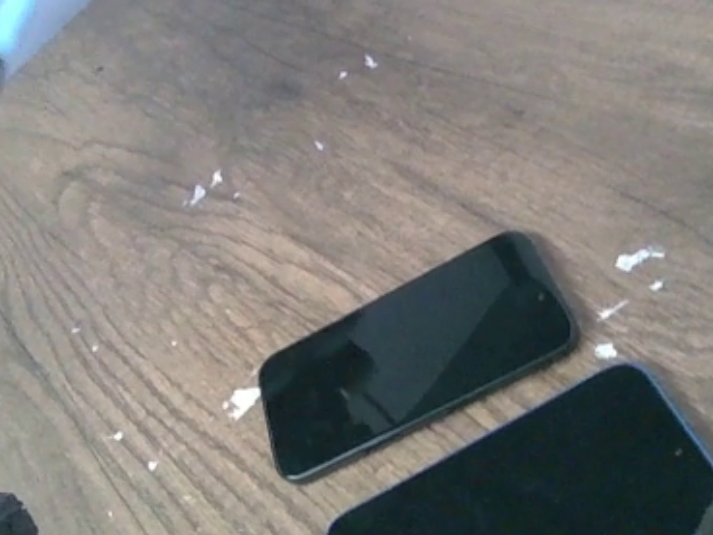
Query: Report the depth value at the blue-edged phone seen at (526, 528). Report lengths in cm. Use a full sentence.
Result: The blue-edged phone seen at (526, 528) sits 27.6 cm from the camera.
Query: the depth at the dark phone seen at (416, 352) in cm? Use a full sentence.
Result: Looking through the camera, the dark phone seen at (416, 352) is about 34.0 cm away.
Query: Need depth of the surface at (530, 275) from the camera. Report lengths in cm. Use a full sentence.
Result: The distance from the camera to the surface at (530, 275) comes out to 33.8 cm.
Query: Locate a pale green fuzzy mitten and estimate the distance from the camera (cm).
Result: I can't tell, because I don't see any pale green fuzzy mitten.
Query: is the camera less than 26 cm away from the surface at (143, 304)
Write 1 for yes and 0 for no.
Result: 0
